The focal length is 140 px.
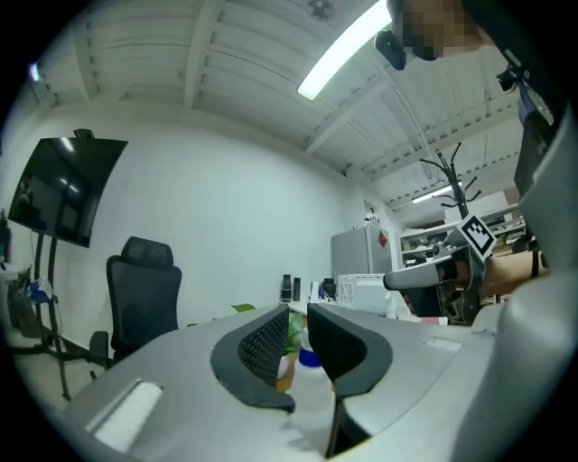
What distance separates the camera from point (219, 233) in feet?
3.324

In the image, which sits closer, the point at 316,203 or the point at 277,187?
the point at 277,187

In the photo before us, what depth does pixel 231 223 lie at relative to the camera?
1079 millimetres

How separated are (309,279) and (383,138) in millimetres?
2197

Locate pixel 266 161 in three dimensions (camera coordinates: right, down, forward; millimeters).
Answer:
(-257, -775, 1393)

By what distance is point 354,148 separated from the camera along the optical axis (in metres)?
1.796

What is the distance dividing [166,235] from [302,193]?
1390mm

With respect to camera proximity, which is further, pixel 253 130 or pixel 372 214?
pixel 372 214

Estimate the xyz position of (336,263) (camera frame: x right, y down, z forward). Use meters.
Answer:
(0.530, 0.367, 1.497)

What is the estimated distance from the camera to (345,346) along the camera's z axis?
6.2 centimetres

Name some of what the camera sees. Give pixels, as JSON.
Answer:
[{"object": "bottle", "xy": [309, 358]}]

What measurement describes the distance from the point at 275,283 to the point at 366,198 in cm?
187.0

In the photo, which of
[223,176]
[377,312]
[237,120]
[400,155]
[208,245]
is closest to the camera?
[377,312]

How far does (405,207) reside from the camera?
129.62 inches

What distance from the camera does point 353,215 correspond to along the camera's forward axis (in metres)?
1.945

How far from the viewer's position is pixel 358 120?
1.346 meters

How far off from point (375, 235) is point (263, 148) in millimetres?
1539

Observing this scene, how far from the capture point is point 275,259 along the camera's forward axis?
1.216 m
